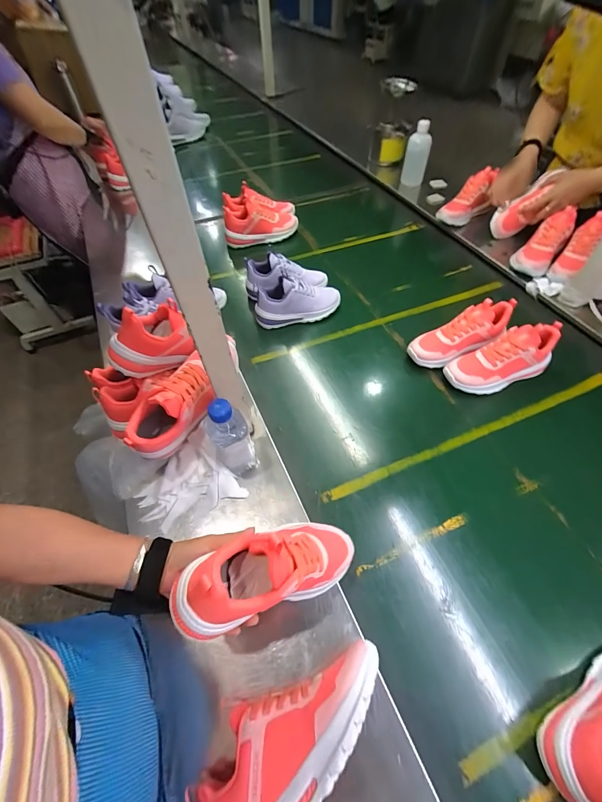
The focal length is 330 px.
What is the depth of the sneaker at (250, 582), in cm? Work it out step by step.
Edges: (170, 611), (350, 537)
Actual span across the view ≈ 22.2 cm
Span in the image = √((350 - 170)² + (611 - 537)²) = 195 px
Depth = focal length · actual span / span in the image = 330 · 22.2 / 195 = 37.6 cm
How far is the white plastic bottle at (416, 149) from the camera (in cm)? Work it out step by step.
Edges: (424, 118), (409, 188)
Actual span across the view ≈ 24.8 cm
Span in the image = √((424 - 409)² + (188 - 118)²) = 72 px
Depth = focal length · actual span / span in the image = 330 · 24.8 / 72 = 113.7 cm
